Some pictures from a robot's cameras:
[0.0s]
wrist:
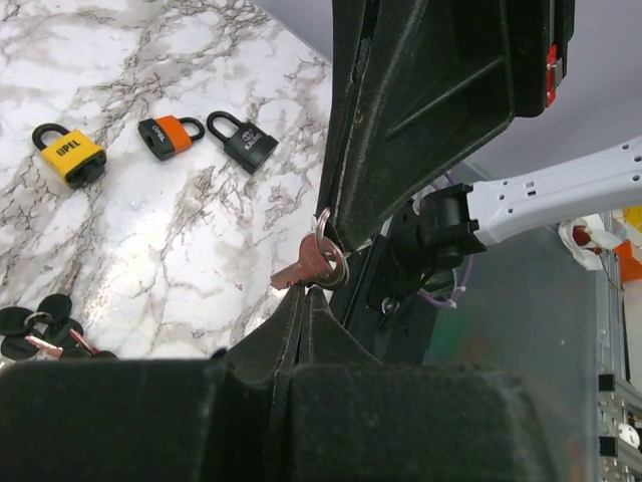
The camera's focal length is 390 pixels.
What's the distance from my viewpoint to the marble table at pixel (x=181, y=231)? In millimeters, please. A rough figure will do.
437
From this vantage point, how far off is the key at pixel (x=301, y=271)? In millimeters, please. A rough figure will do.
136
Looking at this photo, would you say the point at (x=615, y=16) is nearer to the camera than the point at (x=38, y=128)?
Nope.
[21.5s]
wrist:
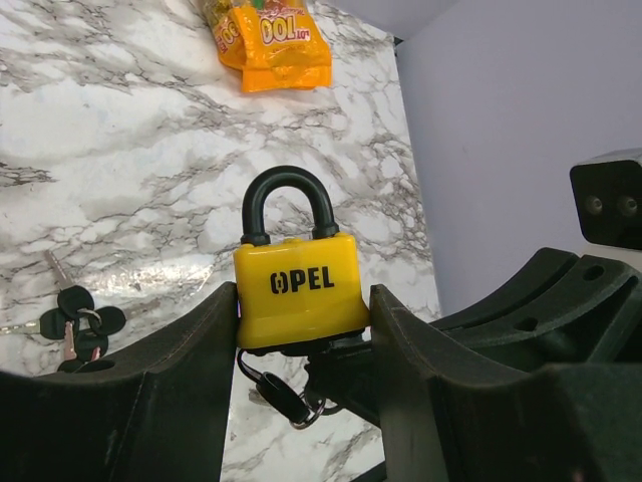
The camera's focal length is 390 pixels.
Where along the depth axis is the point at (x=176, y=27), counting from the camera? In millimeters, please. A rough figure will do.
452
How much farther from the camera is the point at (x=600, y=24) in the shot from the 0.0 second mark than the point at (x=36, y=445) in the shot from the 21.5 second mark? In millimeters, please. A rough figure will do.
475
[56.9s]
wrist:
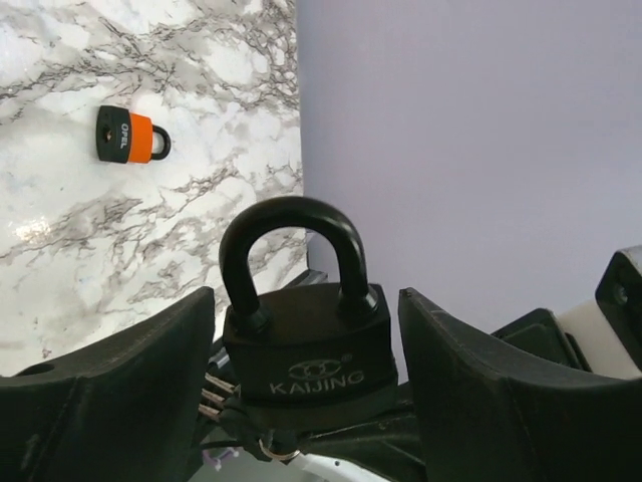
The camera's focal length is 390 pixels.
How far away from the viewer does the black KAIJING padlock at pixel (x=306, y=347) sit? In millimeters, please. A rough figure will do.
119
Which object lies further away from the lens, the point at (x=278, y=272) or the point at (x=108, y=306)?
point at (x=278, y=272)
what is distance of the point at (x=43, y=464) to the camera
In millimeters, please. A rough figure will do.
61
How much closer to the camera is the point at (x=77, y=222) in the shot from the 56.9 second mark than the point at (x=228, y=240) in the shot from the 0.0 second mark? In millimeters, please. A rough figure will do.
130
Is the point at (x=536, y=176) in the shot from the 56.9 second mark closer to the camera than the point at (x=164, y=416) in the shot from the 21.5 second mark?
Nope.
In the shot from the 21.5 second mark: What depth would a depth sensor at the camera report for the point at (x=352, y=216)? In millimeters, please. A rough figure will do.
588
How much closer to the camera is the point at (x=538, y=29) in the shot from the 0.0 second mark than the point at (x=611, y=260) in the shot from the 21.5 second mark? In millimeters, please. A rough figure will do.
27
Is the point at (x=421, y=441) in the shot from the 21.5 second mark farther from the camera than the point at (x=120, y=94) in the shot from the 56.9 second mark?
Nope.
